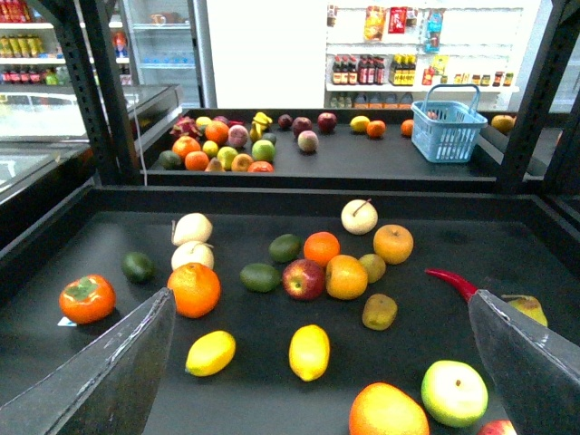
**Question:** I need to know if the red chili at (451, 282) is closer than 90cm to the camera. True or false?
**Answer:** true

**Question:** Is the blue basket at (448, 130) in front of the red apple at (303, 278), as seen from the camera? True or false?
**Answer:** false

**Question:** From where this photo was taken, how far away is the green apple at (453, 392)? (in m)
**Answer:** Approximately 0.479m.

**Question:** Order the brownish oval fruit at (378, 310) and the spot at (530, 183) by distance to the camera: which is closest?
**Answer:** The brownish oval fruit at (378, 310) sits closer.

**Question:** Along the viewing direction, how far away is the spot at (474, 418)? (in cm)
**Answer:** Depth: 46.7cm.

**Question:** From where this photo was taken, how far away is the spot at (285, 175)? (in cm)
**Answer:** It's about 108.8cm away.

